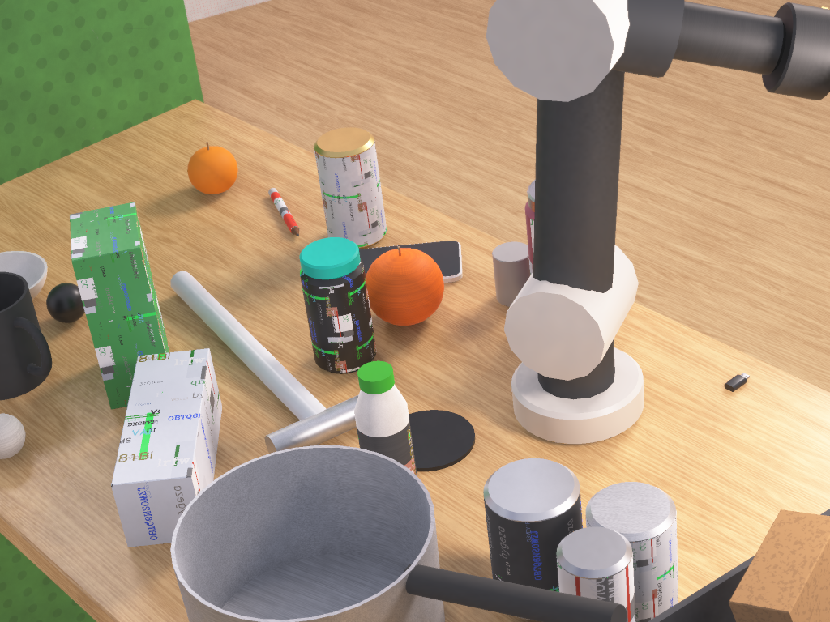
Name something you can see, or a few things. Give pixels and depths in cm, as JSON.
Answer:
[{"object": "pot", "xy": [335, 548], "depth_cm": 132.6}, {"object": "hammer", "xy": [270, 372], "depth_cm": 152.9}]

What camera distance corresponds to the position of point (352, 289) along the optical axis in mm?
1502

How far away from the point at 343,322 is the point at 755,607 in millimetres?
613

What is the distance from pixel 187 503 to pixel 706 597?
47.4 cm

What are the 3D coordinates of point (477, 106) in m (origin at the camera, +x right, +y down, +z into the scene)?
(0.149, -0.485, 3.750)

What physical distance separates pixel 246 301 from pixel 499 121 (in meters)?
2.066

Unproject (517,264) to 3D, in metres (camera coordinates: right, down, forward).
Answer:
(0.103, -0.047, 1.594)

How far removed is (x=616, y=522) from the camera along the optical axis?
1.146m

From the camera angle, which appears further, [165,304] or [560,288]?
[165,304]

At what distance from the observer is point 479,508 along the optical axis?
1364 millimetres

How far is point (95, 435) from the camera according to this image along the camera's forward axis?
1515mm

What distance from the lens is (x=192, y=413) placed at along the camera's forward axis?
1406 millimetres

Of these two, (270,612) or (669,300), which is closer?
(270,612)

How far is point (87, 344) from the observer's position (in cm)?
165.1

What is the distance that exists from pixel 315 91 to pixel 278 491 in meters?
2.726

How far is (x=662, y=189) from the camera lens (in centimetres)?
332.4

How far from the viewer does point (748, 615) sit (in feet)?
3.318

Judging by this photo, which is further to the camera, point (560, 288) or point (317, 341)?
point (317, 341)
